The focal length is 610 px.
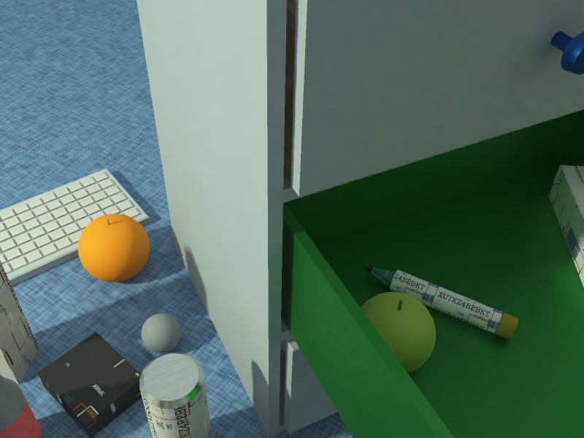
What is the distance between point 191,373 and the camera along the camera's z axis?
50.8 centimetres

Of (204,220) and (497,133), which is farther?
(204,220)

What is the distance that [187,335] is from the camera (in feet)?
2.288

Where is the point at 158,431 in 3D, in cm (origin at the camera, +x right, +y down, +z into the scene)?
(-11.3, 18.1, 52.1)

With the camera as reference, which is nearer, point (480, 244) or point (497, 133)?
point (497, 133)

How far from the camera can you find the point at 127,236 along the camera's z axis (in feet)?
2.337

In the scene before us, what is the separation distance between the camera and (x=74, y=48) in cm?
117.8

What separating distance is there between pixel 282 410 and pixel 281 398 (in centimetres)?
1.7

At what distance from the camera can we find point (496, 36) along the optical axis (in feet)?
1.237

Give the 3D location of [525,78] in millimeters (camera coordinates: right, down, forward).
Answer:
(159, -96, 416)

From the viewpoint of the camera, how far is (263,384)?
56.4cm

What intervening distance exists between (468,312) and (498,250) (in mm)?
101

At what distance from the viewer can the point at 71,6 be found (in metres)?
1.310

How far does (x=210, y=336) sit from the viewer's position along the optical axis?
697 mm

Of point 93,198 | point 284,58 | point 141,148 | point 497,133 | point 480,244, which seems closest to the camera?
point 284,58

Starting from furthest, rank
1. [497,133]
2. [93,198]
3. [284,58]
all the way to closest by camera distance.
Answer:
[93,198] → [497,133] → [284,58]

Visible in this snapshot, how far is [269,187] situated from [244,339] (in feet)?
0.780

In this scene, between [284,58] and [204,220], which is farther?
[204,220]

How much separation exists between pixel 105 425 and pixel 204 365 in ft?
0.383

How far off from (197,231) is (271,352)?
0.176m

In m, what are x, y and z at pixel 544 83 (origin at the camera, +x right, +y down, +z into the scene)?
(0.178, -0.095, 0.430)

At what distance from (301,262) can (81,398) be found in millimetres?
314

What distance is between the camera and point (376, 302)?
45.5 cm
